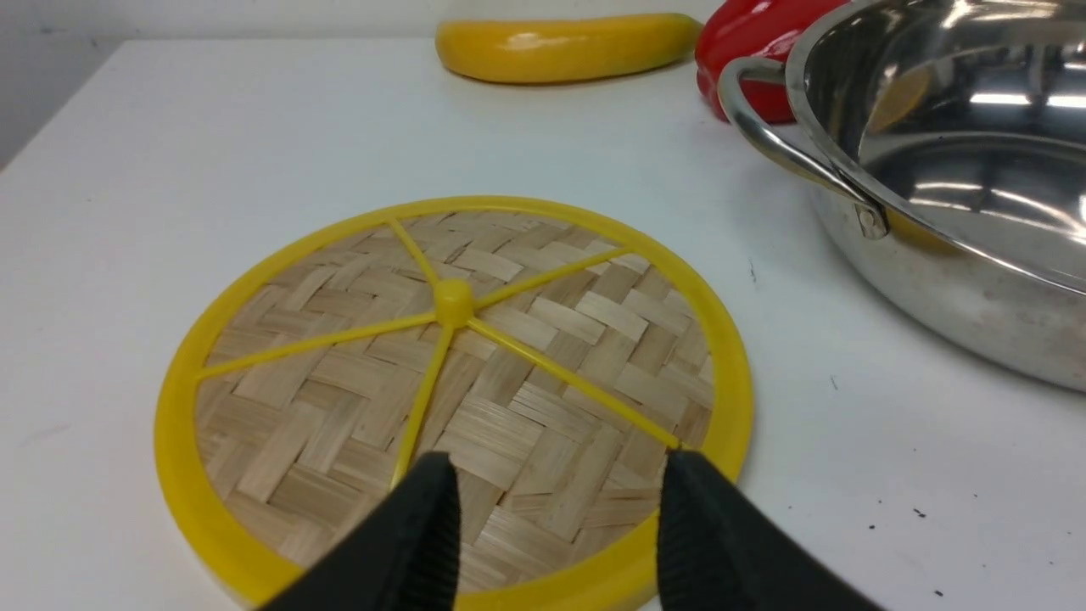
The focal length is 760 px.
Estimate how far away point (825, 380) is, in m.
0.308
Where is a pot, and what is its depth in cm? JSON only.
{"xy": [937, 83], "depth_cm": 41.1}
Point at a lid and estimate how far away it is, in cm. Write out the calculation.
Pixel: (484, 329)
Edges: (160, 403), (751, 403)
Span in pixels = 751 - 160 = 591 px
Physical span: about 21.3 cm
Distance from the camera = focal length * physical span / span in pixels = 760 * 21.3 / 591 = 27.4 cm
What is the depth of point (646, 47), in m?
0.480
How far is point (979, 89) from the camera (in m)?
0.411
